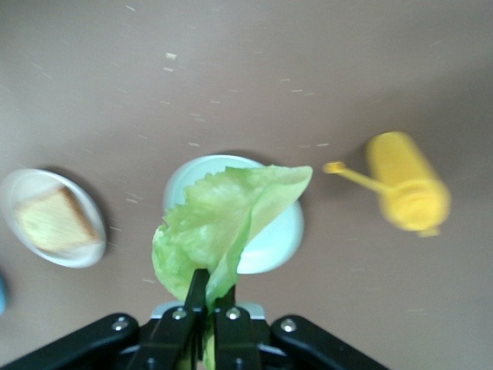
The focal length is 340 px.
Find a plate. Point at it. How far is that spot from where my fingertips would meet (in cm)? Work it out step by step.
Where the fingertips would meet: at (216, 289), depth ≈ 16.4 cm
Plate: at (23, 185), depth ≈ 58.7 cm
Forward = object depth - fingertip depth = 58.7 - 16.4 = 42.3 cm
Right of the fingertips ≈ -36.9 cm
Down from the fingertips ≈ -2.8 cm
Distance = √(forward² + right² + down²) = √(42.3² + (-36.9)² + (-2.8)²) = 56.2 cm
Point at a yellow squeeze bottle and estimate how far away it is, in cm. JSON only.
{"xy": [413, 197], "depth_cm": 28.1}
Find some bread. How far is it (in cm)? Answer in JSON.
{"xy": [52, 218], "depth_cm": 59.1}
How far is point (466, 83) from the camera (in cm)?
36.2
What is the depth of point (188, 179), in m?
0.490
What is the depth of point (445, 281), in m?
0.465
